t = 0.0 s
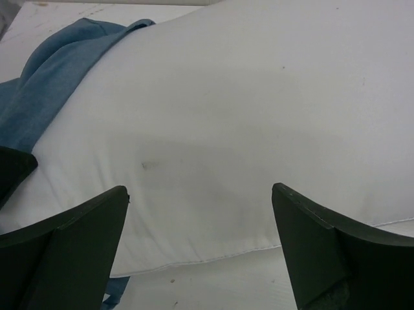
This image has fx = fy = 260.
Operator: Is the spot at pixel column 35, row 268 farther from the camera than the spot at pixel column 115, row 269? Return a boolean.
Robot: False
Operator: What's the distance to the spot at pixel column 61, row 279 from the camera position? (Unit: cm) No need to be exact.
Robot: Seen from the camera, the spot at pixel column 61, row 279 lies at a depth of 8 cm.
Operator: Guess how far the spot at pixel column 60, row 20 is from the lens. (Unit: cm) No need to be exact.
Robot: In camera coordinates, the spot at pixel column 60, row 20 has a depth of 56 cm.
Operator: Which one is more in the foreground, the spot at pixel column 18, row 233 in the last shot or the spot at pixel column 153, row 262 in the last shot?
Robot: Of the spot at pixel column 153, row 262 in the last shot and the spot at pixel column 18, row 233 in the last shot, the one nearer the lens is the spot at pixel column 18, row 233 in the last shot.
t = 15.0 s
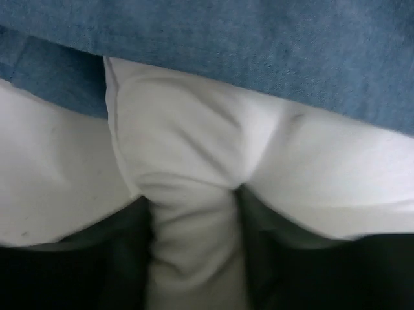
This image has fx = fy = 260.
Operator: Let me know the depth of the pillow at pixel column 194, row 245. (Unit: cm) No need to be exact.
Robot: From where the picture was taken, the pillow at pixel column 194, row 245 is about 11 cm away.
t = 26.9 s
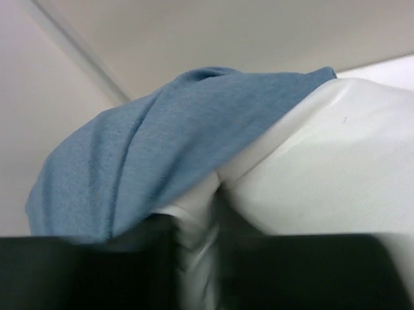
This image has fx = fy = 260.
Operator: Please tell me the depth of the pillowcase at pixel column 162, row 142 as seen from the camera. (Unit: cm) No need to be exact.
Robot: The image puts the pillowcase at pixel column 162, row 142 at a depth of 11 cm.
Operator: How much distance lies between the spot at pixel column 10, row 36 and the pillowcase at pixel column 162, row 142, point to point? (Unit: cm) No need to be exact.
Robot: The segment joining the spot at pixel column 10, row 36 and the pillowcase at pixel column 162, row 142 has a length of 65 cm.
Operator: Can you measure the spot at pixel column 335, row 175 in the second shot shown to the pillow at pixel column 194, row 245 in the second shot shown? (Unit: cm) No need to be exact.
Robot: Going straight from the spot at pixel column 335, row 175 in the second shot shown to the pillow at pixel column 194, row 245 in the second shot shown covers 9 cm.
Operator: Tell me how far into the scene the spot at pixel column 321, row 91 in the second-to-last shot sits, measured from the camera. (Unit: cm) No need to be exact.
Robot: The image puts the spot at pixel column 321, row 91 in the second-to-last shot at a depth of 12 cm.
